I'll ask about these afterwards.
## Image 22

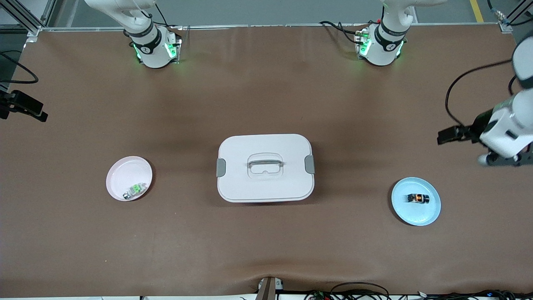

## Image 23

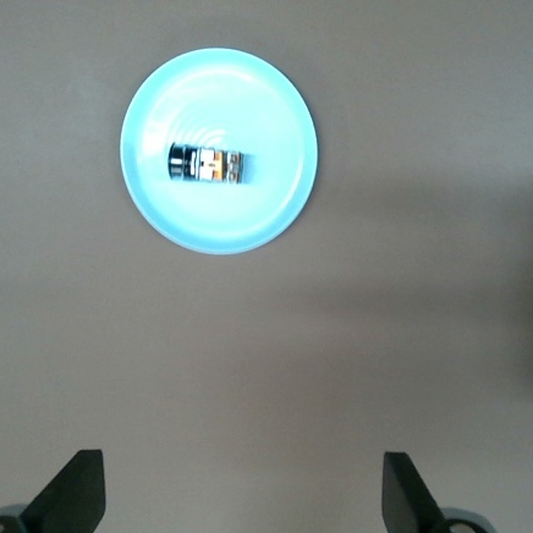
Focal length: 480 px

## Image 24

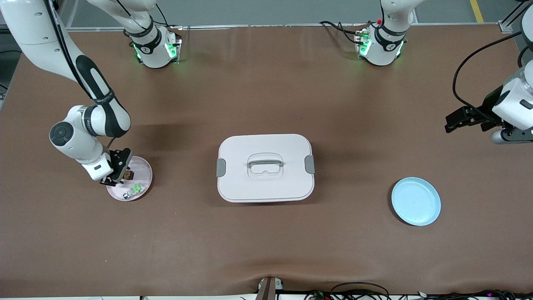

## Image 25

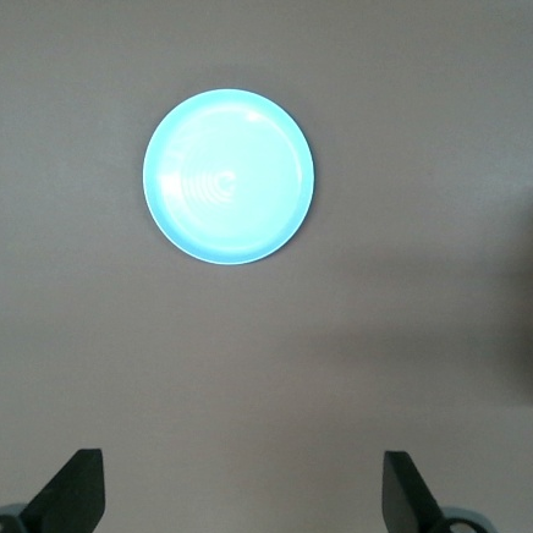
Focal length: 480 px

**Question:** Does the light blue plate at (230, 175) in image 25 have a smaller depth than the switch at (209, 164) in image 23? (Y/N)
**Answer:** N.

